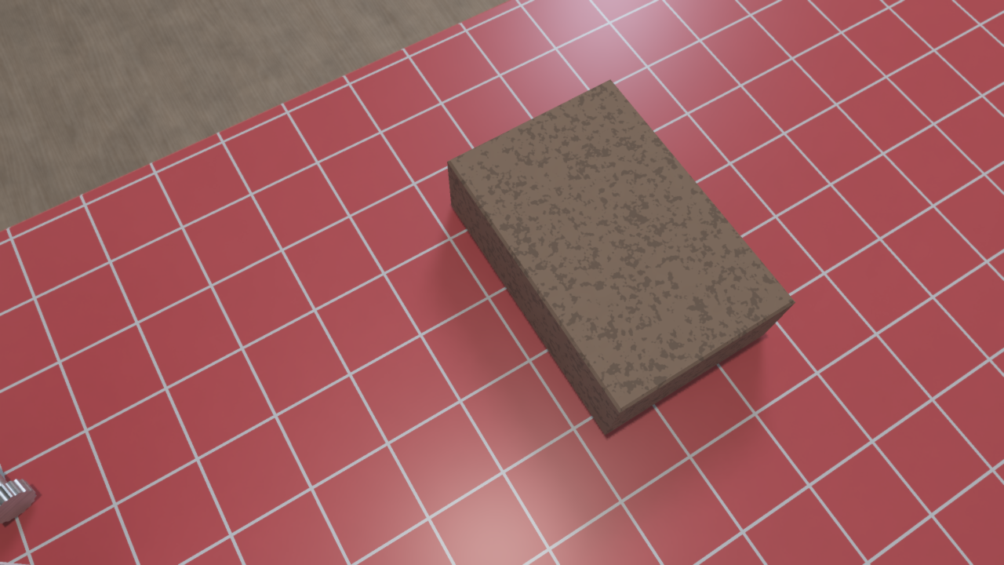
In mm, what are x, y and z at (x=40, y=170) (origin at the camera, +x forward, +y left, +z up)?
(1263, 784, 190)

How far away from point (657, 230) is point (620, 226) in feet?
0.036

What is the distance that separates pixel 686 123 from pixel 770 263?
0.198 ft

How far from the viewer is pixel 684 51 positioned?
0.929ft

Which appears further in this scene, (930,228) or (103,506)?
(930,228)

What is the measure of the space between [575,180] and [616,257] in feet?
0.093

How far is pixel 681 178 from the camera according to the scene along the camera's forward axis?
0.743 ft

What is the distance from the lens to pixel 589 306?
20.9 centimetres

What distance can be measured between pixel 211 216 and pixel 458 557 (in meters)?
0.138

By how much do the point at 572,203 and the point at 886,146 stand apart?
12.8 cm

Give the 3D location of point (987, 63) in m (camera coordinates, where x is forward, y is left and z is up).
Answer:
(0.283, -0.185, 0.083)

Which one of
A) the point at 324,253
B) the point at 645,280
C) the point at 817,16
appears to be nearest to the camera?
the point at 645,280

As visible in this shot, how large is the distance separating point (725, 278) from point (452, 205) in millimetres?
93

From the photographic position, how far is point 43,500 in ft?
0.699

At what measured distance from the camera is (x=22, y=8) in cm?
140.7

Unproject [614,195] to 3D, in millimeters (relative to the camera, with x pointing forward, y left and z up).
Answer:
(224, -34, 26)

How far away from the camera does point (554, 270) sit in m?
0.213

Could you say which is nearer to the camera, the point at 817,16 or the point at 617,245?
the point at 617,245

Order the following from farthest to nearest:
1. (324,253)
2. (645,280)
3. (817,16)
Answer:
(817,16) → (324,253) → (645,280)

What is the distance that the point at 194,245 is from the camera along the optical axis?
9.72 inches

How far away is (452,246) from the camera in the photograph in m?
0.248

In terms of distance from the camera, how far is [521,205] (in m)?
0.222
